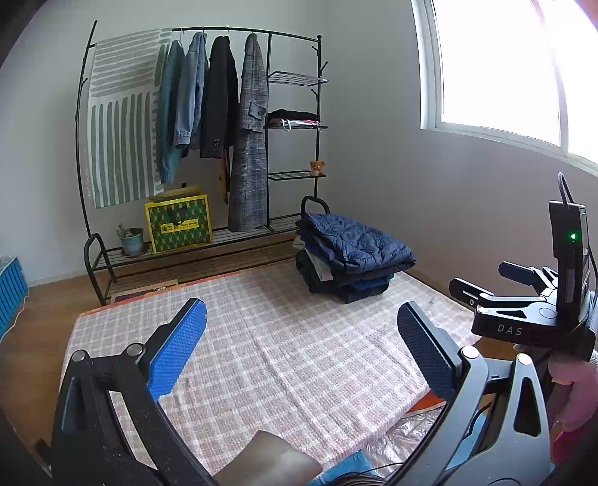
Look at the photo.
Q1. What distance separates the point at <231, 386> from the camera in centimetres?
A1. 37.8 centimeters

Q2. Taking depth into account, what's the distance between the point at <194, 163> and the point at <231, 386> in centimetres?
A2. 120.0 centimeters

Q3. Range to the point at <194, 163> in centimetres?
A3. 120.4 centimeters

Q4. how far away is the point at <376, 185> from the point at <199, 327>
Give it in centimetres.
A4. 152.6 centimeters

